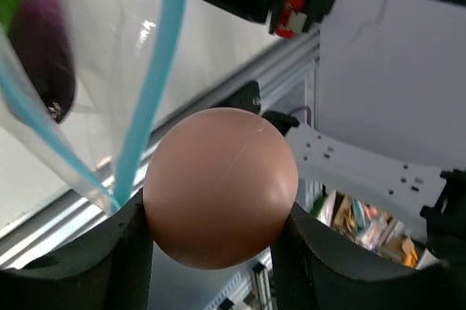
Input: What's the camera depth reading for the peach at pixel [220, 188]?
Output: Around 11.4 centimeters.
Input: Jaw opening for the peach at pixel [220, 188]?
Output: Maybe 5.2 centimeters.
